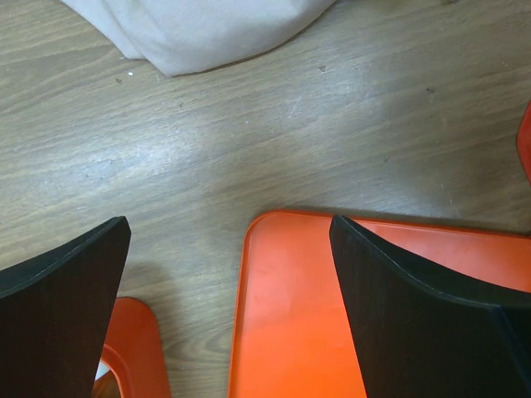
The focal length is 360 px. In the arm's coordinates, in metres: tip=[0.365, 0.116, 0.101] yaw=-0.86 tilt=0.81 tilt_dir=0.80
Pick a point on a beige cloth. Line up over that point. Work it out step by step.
Beige cloth: pixel (189, 13)
Going straight down, the gripper lands at: (245, 199)
Error right in the picture ≈ -0.026 m
Error up in the picture ≈ 0.105 m
Picture right, in the arm's axes = (cos(yaw), sin(yaw)) = (cos(-0.86), sin(-0.86)) = (0.652, -0.758)
Picture up, in the arm's axes = (-sin(yaw), cos(yaw)) = (0.758, 0.652)
Move = error right · picture right + error up · picture up = -0.026 · (0.652, -0.758) + 0.105 · (0.758, 0.652) = (0.063, 0.088) m
Goal = tip + move = (0.365, 0.116) + (0.063, 0.088) = (0.428, 0.204) m
Length of the move = √(0.063² + 0.088²) = 0.108 m
Lined up to begin with (within 0.02 m)? 0.108 ≥ 0.02, so no
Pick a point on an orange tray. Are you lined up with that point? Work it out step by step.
Orange tray: pixel (293, 347)
Going straight down, the gripper lands at: (245, 199)
Error right in the picture ≈ 0.031 m
Error up in the picture ≈ -0.099 m
Picture right, in the arm's axes = (cos(yaw), sin(yaw)) = (cos(-0.86), sin(-0.86)) = (0.652, -0.758)
Picture up, in the arm's axes = (-sin(yaw), cos(yaw)) = (0.758, 0.652)
Move = error right · picture right + error up · picture up = 0.031 · (0.652, -0.758) + (-0.099) · (0.758, 0.652) = (-0.055, -0.088) m
Goal = tip + move = (0.365, 0.116) + (-0.055, -0.088) = (0.310, 0.028) m
Length of the move = √((-0.055)² + (-0.088)²) = 0.104 m
Lined up (within 0.02 m)? 0.104 ≥ 0.02, so no
